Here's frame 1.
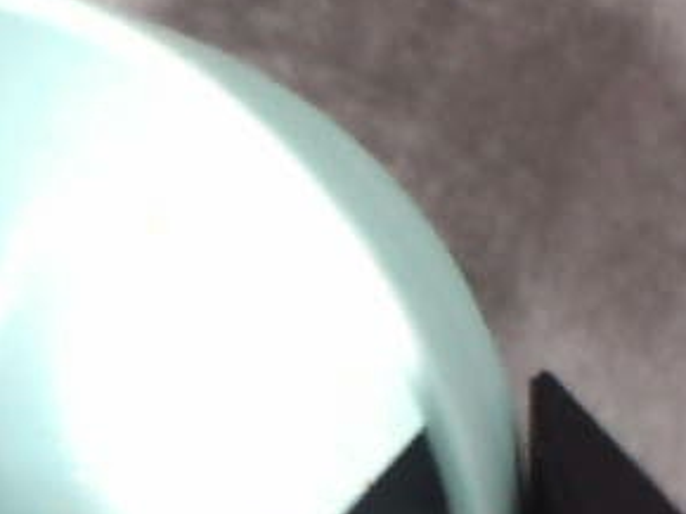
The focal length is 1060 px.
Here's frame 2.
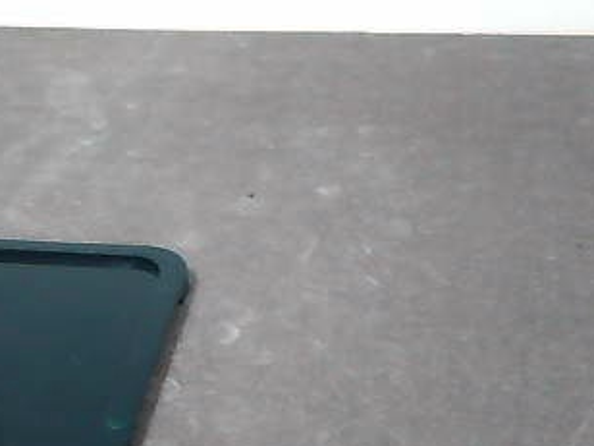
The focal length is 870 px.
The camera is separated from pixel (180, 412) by 311mm.
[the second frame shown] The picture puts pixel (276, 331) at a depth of 358mm.
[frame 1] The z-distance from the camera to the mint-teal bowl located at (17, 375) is 167mm.
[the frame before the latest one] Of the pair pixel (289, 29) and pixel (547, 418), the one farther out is pixel (289, 29).
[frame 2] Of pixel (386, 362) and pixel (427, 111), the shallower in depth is pixel (386, 362).
